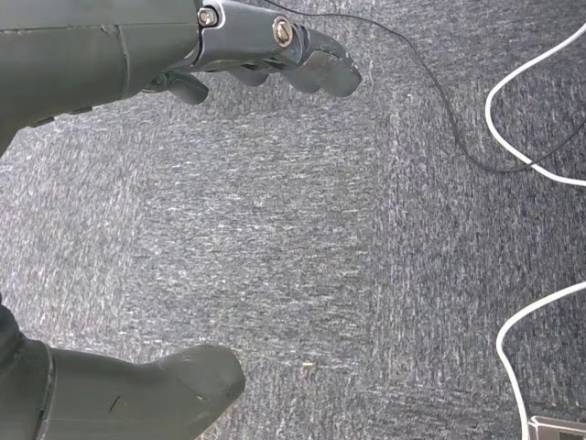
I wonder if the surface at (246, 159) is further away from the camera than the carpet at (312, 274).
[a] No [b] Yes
b
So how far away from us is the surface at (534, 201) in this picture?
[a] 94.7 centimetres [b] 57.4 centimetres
b
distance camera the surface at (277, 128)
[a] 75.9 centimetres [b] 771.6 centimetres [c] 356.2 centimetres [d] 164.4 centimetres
a
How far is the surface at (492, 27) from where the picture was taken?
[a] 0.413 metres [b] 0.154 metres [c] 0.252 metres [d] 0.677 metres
d
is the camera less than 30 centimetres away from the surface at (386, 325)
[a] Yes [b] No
b
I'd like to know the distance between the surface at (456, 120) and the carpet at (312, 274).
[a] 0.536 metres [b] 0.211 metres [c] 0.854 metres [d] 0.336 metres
d
